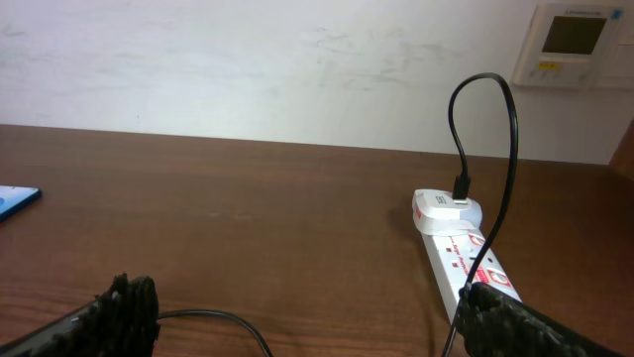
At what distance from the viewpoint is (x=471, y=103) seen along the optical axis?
577 millimetres

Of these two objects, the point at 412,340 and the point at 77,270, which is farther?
the point at 77,270

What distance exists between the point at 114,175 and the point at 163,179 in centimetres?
8.1

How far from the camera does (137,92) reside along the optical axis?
0.596 meters

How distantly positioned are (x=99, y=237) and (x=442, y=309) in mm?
377

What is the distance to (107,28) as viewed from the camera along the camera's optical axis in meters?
0.545

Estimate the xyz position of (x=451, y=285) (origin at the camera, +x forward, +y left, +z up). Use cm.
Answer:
(29.9, -12.8, -10.0)

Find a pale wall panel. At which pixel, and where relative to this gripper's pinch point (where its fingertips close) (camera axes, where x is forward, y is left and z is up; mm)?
(575, 45), offset (408, -413, 244)

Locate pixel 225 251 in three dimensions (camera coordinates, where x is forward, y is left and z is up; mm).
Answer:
(357, 98, -82)

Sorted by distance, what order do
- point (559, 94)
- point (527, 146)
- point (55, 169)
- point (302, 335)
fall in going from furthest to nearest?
point (527, 146) > point (559, 94) > point (55, 169) > point (302, 335)

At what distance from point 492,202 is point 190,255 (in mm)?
422

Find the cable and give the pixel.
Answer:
(513, 131)

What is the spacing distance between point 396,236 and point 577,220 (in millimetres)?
274

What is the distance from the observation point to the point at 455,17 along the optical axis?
1.677 ft

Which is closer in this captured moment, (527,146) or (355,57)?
(355,57)

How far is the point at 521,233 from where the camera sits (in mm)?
413

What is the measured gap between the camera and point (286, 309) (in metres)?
0.294

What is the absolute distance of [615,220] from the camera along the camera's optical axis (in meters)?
0.453

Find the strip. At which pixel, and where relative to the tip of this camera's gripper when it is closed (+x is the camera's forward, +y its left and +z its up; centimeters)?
(461,249), offset (24.5, -15.6, -4.2)

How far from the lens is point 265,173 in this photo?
51.9 centimetres
